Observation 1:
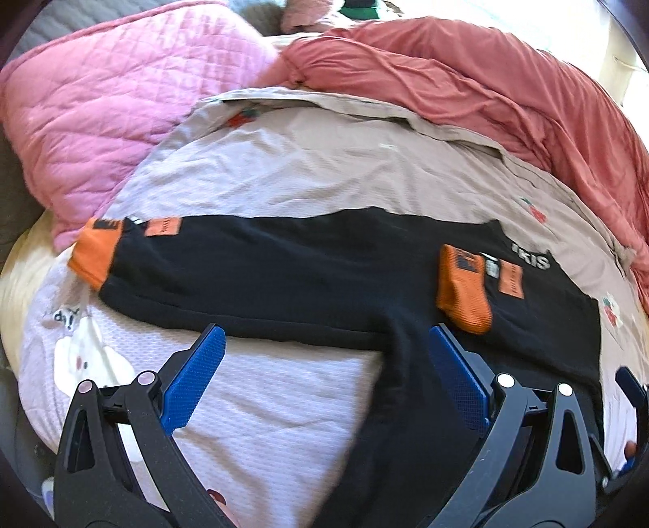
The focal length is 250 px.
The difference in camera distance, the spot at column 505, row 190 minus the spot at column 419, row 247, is 10.8 cm.
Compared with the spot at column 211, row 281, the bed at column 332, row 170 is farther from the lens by 11.9 cm.
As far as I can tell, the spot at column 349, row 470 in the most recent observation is 11.7 cm from the camera.
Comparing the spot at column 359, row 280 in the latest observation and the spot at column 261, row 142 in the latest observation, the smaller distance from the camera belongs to the spot at column 359, row 280 in the latest observation.
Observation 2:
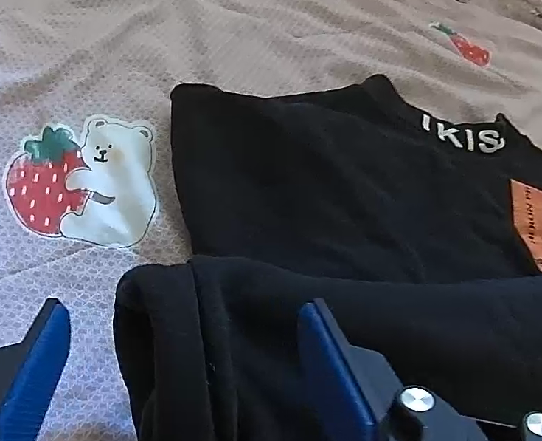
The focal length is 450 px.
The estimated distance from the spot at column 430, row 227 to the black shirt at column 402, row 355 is 10.5 cm.
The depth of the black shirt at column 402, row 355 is 15.7 cm.
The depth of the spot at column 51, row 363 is 9.6 cm.
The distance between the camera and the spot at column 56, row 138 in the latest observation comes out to 23.4 cm.
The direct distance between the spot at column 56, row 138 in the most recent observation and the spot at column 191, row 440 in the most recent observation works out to 18.7 cm.
